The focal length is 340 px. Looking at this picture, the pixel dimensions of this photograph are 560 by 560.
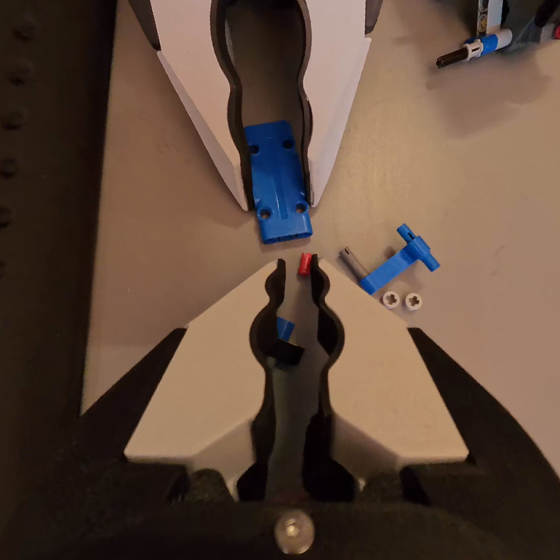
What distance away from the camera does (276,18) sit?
7.23 inches

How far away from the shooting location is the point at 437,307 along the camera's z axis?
14.8 cm

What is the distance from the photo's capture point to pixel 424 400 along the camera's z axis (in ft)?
0.23

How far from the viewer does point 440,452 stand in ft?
0.20

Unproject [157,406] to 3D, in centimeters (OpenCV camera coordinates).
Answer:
(-2.5, 2.7, 7.3)

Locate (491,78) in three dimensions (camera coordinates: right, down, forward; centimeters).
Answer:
(10.9, -10.2, 17.3)

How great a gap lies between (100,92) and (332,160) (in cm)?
11.7

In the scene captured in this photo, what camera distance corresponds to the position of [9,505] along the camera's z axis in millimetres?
120

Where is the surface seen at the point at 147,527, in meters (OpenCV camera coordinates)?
(-0.019, 0.036, 0.049)

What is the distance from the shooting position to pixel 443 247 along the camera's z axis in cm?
15.4

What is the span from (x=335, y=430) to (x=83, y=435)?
0.05 m

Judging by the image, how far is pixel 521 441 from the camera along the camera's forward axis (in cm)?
6.2

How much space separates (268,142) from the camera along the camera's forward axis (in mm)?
161

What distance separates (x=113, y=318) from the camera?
152 millimetres

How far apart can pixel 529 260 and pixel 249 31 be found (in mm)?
178
